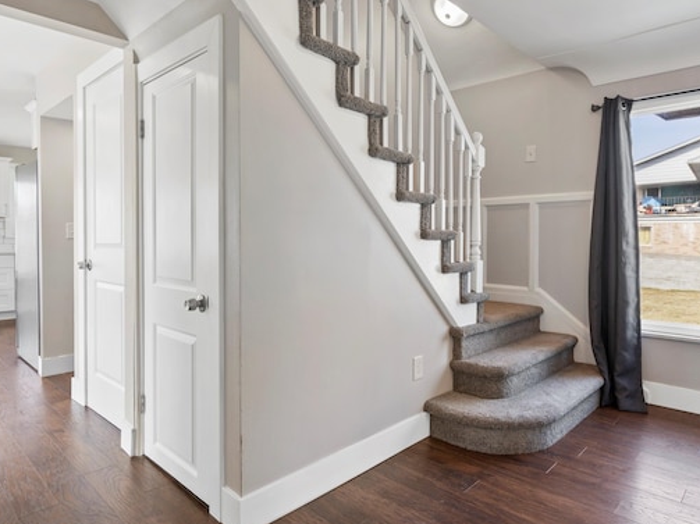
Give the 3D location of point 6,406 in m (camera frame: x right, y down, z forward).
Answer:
(-2.21, 0.93, 3.28)

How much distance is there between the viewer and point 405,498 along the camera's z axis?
80.0 inches

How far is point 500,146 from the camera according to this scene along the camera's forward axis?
3665 mm

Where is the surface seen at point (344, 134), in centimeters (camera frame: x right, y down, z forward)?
(-2, -56, 203)

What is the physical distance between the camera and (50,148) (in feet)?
12.9

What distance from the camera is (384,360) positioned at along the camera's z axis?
92.1 inches

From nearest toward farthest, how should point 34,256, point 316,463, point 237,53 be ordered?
point 237,53 < point 316,463 < point 34,256

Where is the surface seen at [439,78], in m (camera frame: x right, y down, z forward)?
(0.52, -1.07, 2.62)

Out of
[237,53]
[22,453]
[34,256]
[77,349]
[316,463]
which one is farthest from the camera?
[34,256]

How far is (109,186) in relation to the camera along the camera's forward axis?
2.84 m

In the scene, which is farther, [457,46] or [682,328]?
[457,46]

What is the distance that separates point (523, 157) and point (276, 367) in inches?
103

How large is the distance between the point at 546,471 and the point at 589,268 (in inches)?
57.6

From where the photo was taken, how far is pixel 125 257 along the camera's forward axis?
2.45 meters

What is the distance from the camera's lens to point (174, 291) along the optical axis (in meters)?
2.13

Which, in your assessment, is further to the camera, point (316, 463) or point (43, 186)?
point (43, 186)

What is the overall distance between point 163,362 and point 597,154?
2.94m

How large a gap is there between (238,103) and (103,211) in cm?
162

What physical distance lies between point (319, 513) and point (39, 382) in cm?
291

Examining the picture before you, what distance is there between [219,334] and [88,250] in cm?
176

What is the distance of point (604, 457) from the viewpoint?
91.3 inches

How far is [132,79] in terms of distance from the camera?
7.79ft
